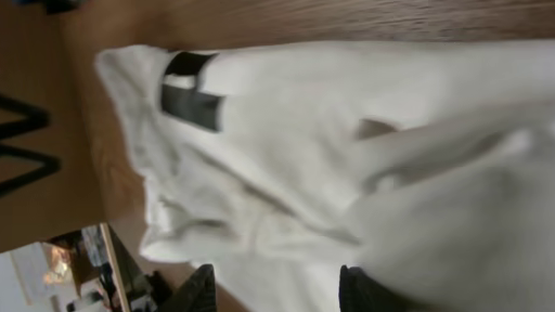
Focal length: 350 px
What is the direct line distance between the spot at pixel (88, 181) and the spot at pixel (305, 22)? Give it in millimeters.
Approximately 805 mm
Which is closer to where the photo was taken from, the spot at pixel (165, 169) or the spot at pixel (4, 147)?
The spot at pixel (165, 169)
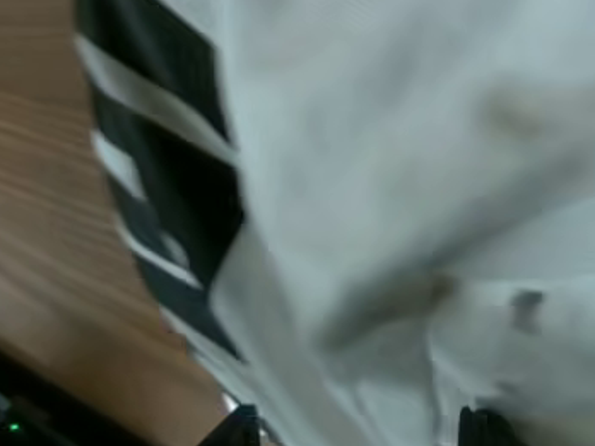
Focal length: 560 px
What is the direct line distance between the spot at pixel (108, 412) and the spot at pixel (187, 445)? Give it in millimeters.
Approximately 87 mm
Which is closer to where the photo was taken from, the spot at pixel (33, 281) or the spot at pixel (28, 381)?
The spot at pixel (33, 281)
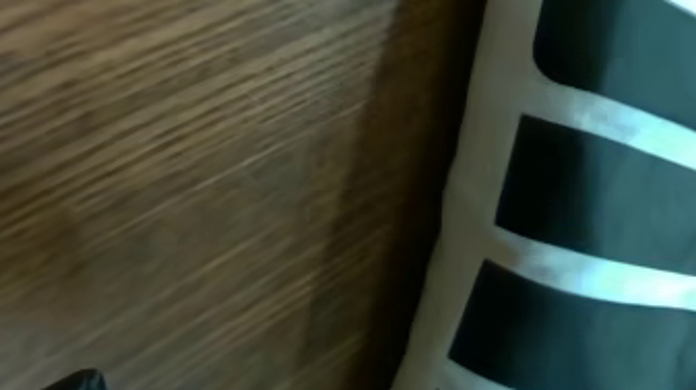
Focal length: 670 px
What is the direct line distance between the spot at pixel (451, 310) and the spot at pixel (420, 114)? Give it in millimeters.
Approximately 41 mm
